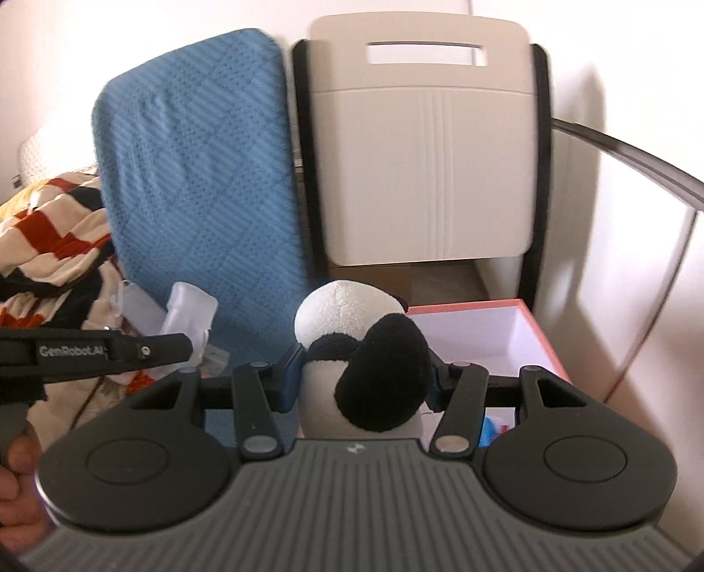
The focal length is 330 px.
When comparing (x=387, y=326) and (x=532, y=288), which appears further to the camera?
(x=532, y=288)

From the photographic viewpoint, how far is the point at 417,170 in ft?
1.294

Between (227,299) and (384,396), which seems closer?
(384,396)

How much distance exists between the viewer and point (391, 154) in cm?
38.6

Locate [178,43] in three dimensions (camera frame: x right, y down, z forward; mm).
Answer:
(-734, -942, 941)

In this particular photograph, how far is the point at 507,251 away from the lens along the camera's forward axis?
438 millimetres

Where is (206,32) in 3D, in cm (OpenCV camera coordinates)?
(-59.9, -95.2, 93.0)

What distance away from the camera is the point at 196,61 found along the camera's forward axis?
0.333 metres

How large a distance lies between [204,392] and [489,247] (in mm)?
429

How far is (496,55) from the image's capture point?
0.323 meters

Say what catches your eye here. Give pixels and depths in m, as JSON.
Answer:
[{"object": "panda plush", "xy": [363, 359], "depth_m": 0.092}]

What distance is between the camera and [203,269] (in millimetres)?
472

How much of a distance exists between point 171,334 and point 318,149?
297mm

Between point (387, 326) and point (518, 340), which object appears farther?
point (518, 340)

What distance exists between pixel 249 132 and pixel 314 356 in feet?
1.155

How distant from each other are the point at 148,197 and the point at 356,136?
32.9 cm

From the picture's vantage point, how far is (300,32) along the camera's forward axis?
955mm

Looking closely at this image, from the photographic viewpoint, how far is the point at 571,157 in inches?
19.38
